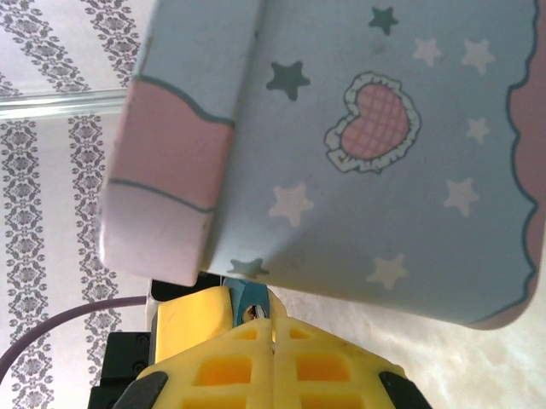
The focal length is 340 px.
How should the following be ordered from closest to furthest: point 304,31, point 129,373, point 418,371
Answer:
1. point 304,31
2. point 129,373
3. point 418,371

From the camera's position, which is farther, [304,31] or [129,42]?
[129,42]

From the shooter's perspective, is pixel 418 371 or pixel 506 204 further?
pixel 418 371

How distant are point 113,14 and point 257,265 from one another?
649 mm

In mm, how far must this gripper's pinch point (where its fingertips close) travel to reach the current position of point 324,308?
245

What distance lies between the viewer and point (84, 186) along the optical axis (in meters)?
0.73

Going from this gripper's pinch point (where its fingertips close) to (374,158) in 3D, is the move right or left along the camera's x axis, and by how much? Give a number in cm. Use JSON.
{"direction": "right", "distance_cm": 1.8}

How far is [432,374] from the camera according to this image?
0.549ft

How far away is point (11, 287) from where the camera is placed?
67.0 centimetres

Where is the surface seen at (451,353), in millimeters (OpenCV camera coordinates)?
(81, 66, 151)

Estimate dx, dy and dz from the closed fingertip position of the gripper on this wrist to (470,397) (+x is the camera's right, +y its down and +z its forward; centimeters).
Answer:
(8.4, 4.6, 5.0)

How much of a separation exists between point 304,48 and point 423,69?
0.02 meters

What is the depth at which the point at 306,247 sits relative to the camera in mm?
66

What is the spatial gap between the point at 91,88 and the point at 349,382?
0.85 m

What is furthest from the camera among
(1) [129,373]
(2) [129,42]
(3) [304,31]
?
(2) [129,42]

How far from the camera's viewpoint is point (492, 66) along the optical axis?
63 millimetres

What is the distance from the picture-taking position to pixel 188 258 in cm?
6.4

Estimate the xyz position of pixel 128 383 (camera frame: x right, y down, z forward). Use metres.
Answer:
(-0.068, 0.082, 0.156)

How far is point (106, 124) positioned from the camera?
2.527 ft

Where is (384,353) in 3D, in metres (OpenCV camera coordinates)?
(0.072, 0.094, 0.216)

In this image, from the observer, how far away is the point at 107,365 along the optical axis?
0.16 m

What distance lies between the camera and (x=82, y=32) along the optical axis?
1.911 feet

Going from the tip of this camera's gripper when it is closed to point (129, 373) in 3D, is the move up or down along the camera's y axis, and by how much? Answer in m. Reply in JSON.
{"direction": "down", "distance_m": 0.043}

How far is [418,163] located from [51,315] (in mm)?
804

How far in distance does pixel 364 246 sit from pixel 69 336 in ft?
2.56

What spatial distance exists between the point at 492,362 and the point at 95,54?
2.474 ft
